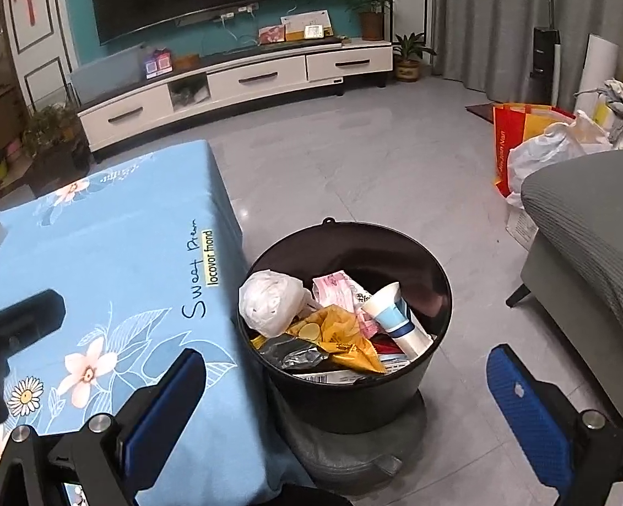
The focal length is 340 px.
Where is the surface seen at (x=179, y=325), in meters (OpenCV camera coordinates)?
(-0.145, 0.078, 0.343)

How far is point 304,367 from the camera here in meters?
0.30

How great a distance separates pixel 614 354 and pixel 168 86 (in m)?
2.20

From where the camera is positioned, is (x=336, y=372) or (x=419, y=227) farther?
(x=419, y=227)

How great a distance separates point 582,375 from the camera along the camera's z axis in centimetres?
58.1

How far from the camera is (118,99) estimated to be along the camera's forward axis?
5.228 feet

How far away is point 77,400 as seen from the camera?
28.0 cm

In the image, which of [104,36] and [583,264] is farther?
[104,36]

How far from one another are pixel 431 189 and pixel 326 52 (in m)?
1.24

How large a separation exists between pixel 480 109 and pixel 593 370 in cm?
175.2

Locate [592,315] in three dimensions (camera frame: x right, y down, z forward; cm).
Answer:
(52.9, 12.2, 47.1)

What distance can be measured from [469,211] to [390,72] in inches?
64.16

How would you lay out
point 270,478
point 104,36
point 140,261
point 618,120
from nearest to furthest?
point 270,478, point 140,261, point 618,120, point 104,36

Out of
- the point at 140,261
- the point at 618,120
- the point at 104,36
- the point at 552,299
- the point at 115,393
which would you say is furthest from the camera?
the point at 104,36

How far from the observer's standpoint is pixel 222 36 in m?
1.80

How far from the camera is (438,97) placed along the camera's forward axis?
1.94 metres

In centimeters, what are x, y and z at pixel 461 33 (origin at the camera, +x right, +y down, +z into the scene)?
(105.1, -162.8, 193.2)

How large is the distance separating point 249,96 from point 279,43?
0.42 m

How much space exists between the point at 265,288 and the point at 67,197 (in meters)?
0.61

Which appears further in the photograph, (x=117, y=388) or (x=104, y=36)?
(x=104, y=36)

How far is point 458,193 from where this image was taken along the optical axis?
1.15m

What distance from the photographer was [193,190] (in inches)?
21.14

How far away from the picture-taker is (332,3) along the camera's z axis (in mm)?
1830
